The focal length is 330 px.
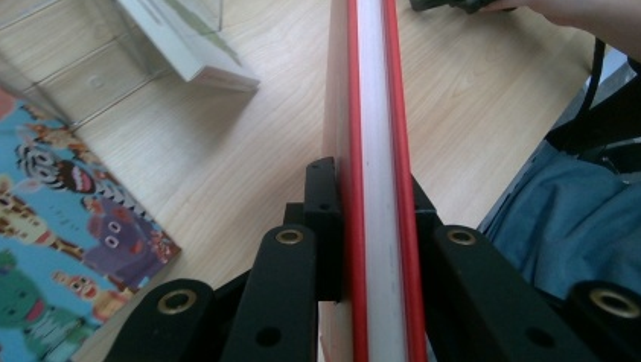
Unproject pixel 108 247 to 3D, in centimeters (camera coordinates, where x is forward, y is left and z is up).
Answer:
(22.1, 14.2, -4.5)

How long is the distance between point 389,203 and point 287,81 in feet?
0.96

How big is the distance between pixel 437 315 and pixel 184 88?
30.8cm

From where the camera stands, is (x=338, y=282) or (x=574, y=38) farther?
(x=574, y=38)

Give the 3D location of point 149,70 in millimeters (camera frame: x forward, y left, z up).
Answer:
(305, 158, 102)

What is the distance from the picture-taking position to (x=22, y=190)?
0.641 ft

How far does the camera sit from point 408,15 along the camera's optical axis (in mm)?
395

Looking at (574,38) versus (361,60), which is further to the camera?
(574,38)

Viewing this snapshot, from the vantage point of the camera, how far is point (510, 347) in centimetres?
4.7

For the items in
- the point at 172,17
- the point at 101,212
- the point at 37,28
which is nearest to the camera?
the point at 172,17

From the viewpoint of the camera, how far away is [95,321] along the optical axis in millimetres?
180

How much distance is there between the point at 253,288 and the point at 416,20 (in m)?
0.42

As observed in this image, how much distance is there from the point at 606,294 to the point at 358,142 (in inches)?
2.22

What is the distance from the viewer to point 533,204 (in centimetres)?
40.5

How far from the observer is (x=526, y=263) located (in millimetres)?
386

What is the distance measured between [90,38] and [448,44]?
0.38 metres

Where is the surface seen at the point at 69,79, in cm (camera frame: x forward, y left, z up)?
(28.5, 21.8, 8.8)

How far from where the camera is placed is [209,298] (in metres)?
0.06

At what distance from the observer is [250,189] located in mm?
318

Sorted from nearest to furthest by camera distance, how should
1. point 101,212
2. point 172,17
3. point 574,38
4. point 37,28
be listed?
1. point 172,17
2. point 101,212
3. point 37,28
4. point 574,38

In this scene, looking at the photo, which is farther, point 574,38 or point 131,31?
point 574,38

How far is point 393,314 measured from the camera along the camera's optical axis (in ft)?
0.22

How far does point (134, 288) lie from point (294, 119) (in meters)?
0.20
